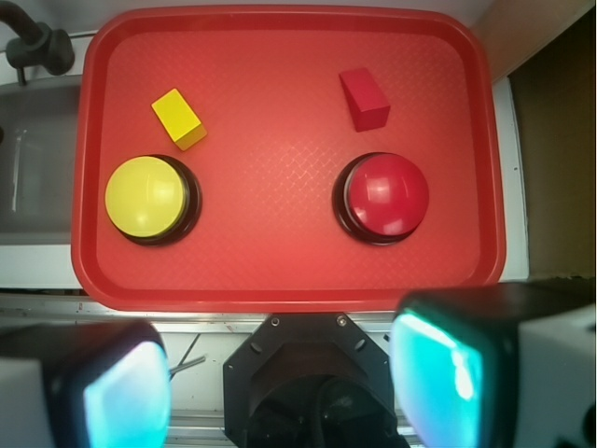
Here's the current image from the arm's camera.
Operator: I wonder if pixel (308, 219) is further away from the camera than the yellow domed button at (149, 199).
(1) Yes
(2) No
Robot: 1
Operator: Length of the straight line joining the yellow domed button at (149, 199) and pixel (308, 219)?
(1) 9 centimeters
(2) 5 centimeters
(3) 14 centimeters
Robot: 3
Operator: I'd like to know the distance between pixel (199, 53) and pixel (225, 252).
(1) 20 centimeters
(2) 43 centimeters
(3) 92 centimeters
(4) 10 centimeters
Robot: 1
